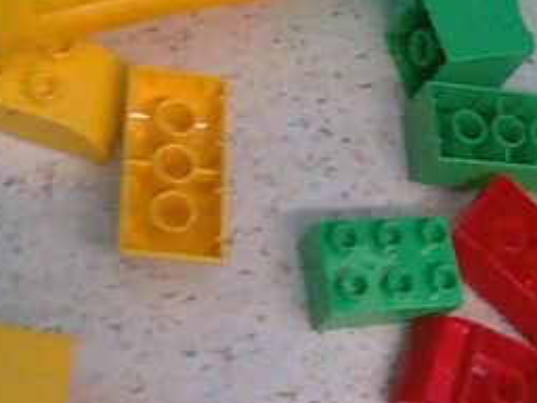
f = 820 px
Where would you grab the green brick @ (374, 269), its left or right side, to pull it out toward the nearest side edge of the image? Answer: right
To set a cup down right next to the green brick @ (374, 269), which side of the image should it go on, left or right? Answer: right
